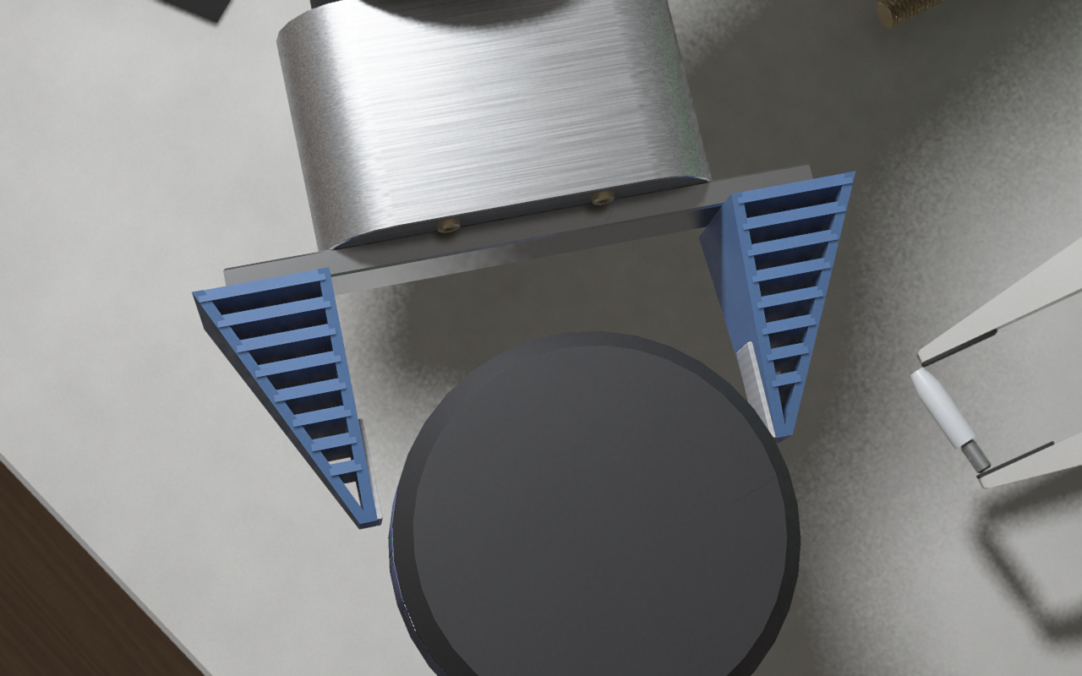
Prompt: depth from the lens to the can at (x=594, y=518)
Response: 35.2 centimetres

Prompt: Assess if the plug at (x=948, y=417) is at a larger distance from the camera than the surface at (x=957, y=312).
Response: no

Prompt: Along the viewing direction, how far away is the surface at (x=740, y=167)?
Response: 70.1 centimetres

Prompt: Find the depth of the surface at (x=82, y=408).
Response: 66.9 centimetres

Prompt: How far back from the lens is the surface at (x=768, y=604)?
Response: 35.2 centimetres

